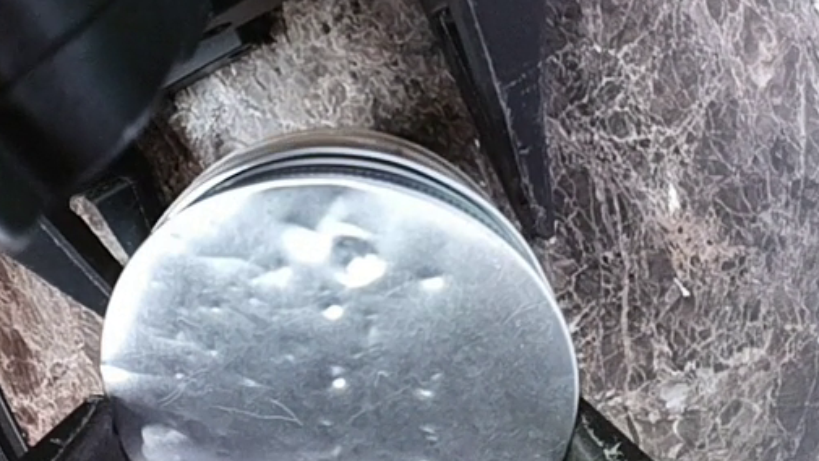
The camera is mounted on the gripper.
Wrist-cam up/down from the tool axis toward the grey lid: Up
